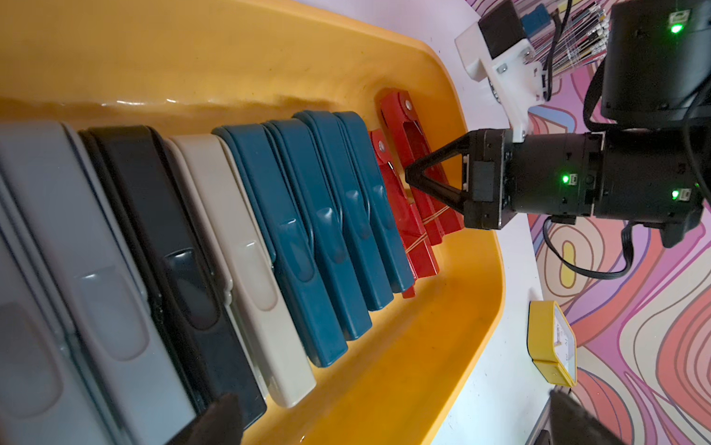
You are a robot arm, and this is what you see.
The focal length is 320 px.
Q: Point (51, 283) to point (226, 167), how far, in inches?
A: Approx. 3.2 inches
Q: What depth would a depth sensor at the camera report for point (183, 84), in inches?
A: Approx. 7.5 inches
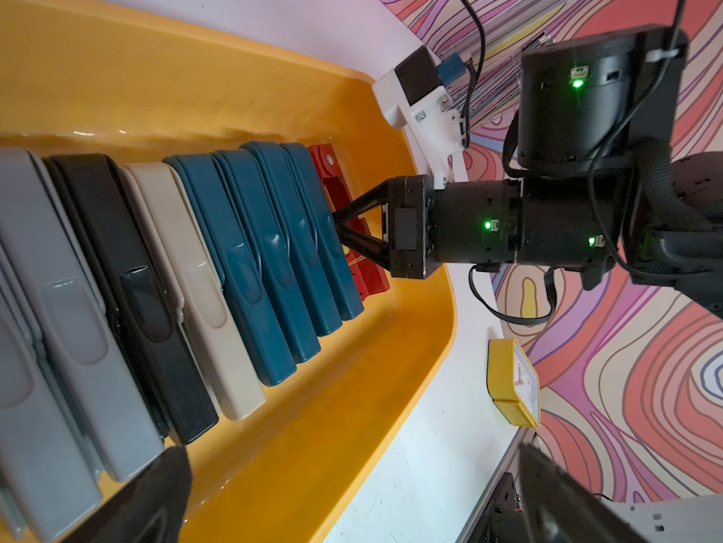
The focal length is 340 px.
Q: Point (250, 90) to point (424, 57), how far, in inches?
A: Approx. 5.0 inches
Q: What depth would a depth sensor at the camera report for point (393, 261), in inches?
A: Approx. 9.9 inches
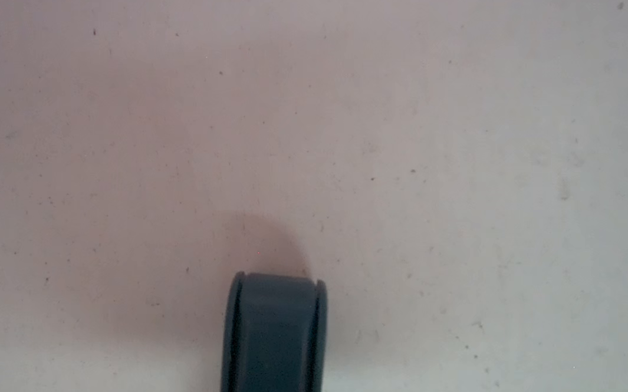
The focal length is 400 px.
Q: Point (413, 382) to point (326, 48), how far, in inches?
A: Approx. 4.1 inches
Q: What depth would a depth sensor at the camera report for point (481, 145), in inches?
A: Approx. 5.4 inches
